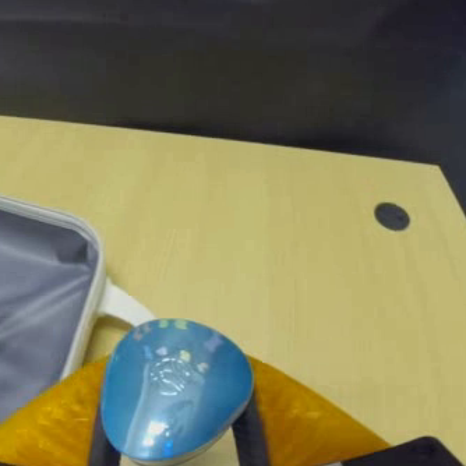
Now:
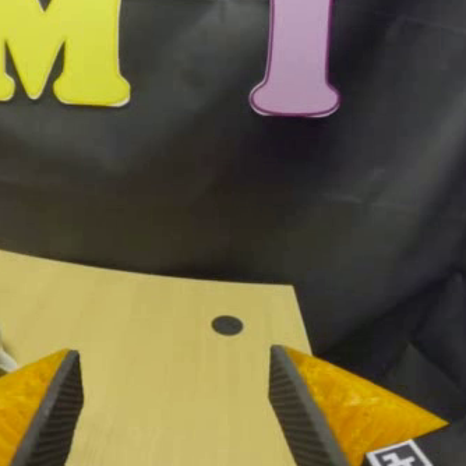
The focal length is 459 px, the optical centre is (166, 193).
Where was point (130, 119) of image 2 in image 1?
out of view
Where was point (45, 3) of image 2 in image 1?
out of view
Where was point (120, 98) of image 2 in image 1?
out of view
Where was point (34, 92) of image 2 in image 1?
out of view
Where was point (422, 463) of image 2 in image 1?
on the gripper
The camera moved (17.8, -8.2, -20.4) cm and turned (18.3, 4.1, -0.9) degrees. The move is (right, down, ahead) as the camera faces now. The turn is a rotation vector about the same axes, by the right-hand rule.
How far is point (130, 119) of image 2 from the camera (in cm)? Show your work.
Match in image 1: out of view, so can't triangulate
Depth by eye ~ 85.6 cm
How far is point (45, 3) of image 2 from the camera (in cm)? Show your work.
Match in image 1: out of view, so can't triangulate
Depth by eye ~ 80.2 cm
